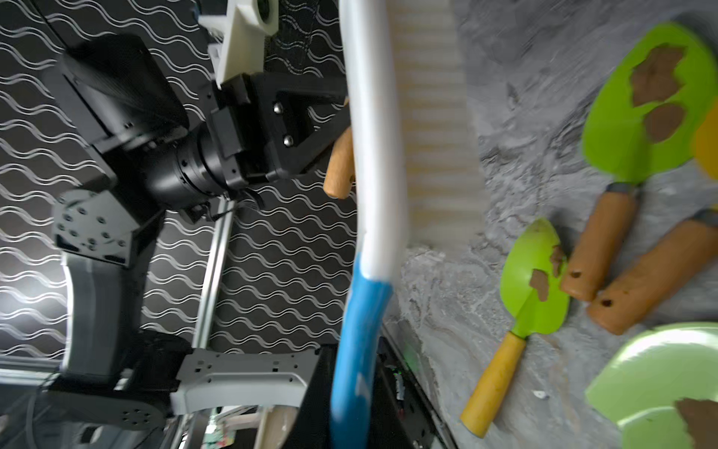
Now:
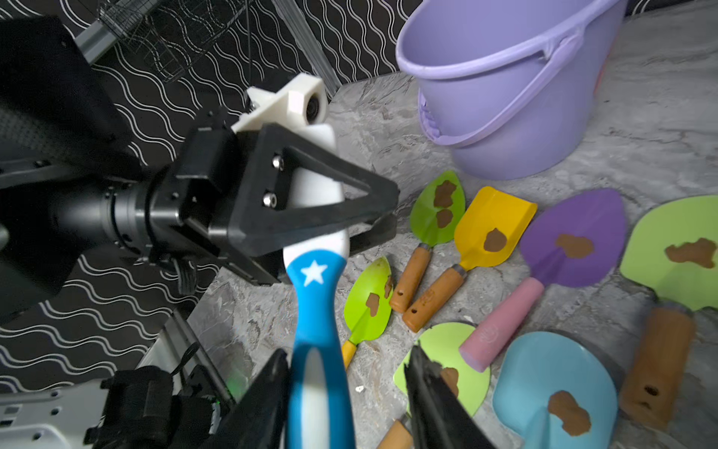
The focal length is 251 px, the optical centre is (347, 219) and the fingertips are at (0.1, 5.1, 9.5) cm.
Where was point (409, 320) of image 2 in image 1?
[600, 317]
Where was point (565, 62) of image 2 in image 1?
out of view
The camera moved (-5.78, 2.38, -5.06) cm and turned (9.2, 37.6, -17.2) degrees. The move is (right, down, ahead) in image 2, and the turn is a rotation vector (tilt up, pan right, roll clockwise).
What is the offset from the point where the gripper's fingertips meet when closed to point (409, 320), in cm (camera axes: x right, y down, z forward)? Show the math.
In image 1: (600, 317)
Lens distortion: small
Corrected for the turn = (600, 317) rotated by (-9.2, -37.6, 17.2) degrees = (357, 367)
Shift in x = 357 - 409 = -52 px
Pixels from centre = 357 - 347 = 10 px
Depth = (focal length × move right - pixels from centre × move ahead) / shift = (251 × (-5.78) - 10 × (-5.06)) / (-52) = (-1450.78 - (-50.6)) / (-52) = -1400.18 / (-52) = 26.9 cm
Right of the camera ≈ 6.6 cm
Down from the camera ≈ 10.1 cm
From the fingertips = (right, down, depth) - fingertips = (6.6, 10.1, 26.9) - (0.1, 5.1, 9.5) = (6.5, 5.0, 17.4) cm
Between the fingers? no
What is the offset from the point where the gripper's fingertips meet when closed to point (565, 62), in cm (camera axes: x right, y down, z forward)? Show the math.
In image 1: out of view, so can't triangulate
Depth by eye ≈ 18.4 cm
Right of the camera ≈ 16.0 cm
Down from the camera ≈ -10.8 cm
From the fingertips = (right, down, depth) - fingertips = (16.0, -10.8, 18.4) - (0.1, 5.1, 9.5) = (15.9, -15.9, 8.9) cm
Between the fingers? no
